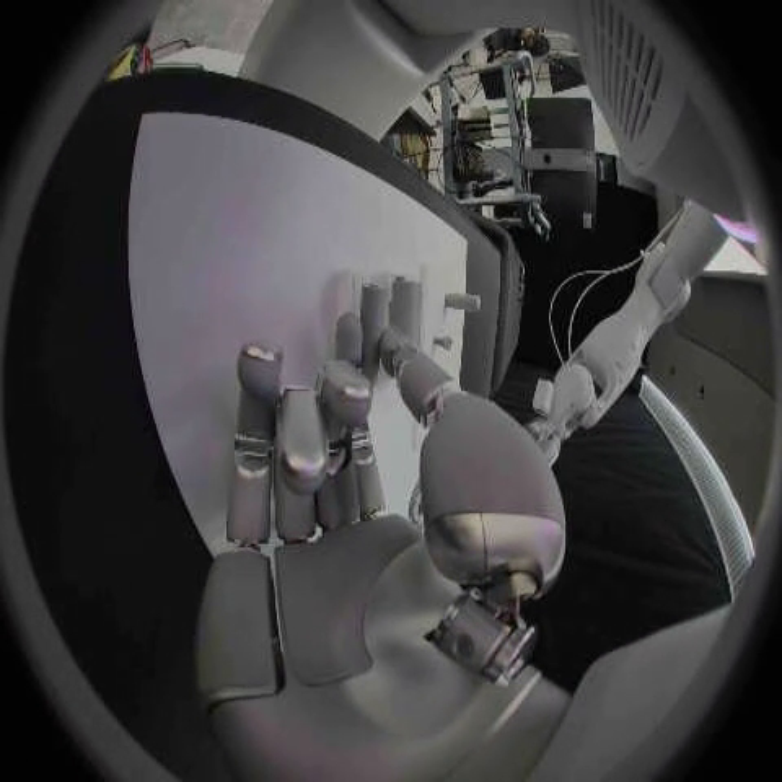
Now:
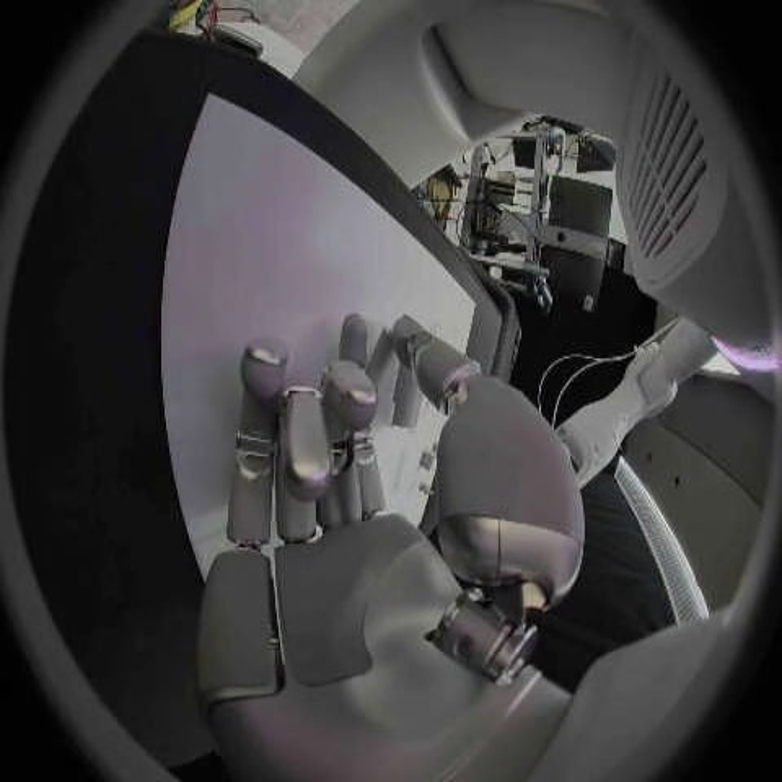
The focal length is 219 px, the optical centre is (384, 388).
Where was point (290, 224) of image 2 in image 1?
[252, 203]
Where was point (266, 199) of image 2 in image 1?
[223, 188]
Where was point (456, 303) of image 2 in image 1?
[452, 247]
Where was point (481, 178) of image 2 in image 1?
[454, 120]
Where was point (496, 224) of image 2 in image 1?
[478, 162]
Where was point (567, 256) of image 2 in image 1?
[557, 176]
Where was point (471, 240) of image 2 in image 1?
[456, 185]
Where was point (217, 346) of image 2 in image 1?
[202, 343]
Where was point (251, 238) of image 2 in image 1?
[216, 229]
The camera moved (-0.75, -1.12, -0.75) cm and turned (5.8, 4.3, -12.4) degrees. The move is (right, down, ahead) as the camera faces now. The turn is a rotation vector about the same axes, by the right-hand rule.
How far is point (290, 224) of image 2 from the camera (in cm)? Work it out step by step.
Match in image 1: (252, 203)
Lens distortion: too large to triangulate
Estimated depth ≈ 9.1 cm
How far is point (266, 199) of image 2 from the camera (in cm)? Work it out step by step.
Match in image 1: (223, 188)
Lens distortion: too large to triangulate
Estimated depth ≈ 7.8 cm
